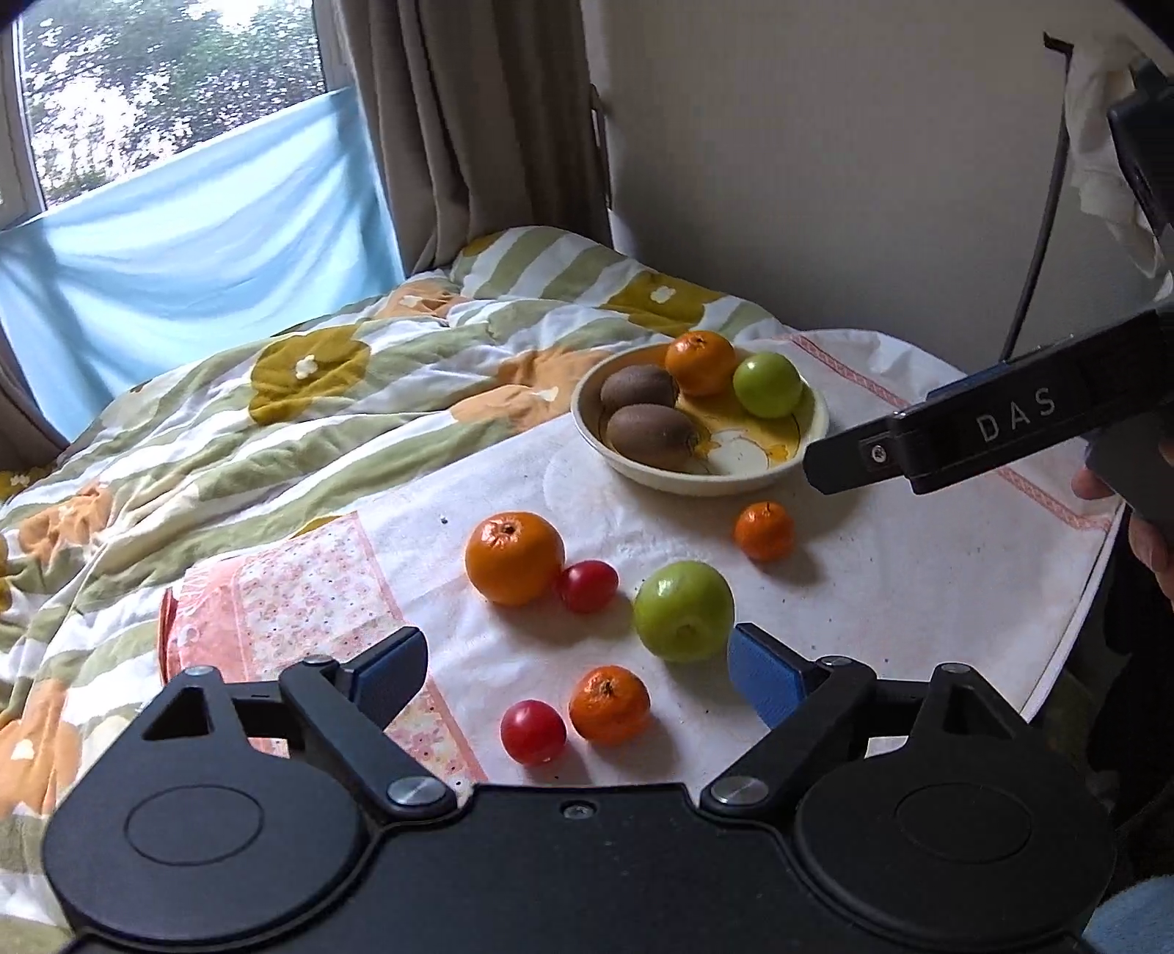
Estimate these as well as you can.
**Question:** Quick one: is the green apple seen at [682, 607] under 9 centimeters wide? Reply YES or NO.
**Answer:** YES

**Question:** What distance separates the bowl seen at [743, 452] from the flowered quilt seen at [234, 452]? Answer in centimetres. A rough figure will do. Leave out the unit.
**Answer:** 79

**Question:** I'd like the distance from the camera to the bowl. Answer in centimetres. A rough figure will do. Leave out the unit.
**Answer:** 39

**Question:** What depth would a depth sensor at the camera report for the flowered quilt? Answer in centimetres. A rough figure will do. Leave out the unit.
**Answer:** 77

